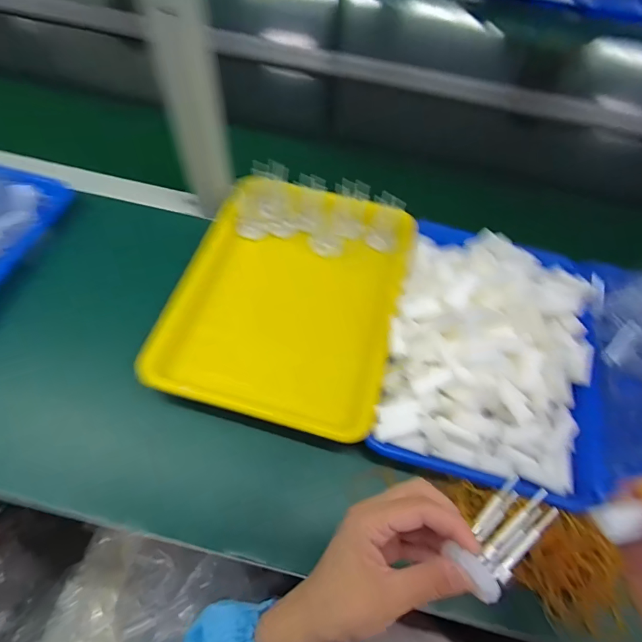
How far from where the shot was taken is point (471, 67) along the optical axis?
1.244 metres

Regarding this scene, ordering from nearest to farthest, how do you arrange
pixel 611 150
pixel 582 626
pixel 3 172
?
pixel 582 626
pixel 3 172
pixel 611 150

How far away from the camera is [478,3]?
3.724 ft

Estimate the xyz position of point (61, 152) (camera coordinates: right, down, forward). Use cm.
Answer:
(-90.4, -58.5, 143.5)

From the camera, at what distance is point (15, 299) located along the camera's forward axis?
540mm

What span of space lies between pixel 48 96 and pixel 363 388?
1.557m

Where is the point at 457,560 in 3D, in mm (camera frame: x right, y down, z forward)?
(82, 144, 242)

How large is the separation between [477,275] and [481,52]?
106.3cm

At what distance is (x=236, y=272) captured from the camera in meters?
0.544

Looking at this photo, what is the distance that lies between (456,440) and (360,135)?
1376mm

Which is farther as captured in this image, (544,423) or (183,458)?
(183,458)

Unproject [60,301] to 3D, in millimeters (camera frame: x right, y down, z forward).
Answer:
(-365, -27, 575)

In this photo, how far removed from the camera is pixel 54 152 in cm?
142.2

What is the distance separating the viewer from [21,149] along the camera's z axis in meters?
1.358

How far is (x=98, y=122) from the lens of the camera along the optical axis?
4.806ft

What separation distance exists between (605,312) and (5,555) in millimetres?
1231

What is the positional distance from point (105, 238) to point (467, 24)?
119.8 centimetres

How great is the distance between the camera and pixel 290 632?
0.833 ft

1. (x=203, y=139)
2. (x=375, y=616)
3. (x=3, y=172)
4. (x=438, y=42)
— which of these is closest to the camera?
(x=375, y=616)

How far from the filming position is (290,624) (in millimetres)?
256

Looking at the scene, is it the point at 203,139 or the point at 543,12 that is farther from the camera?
the point at 543,12

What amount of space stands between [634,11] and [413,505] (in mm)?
1995

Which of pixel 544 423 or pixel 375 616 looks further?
pixel 544 423
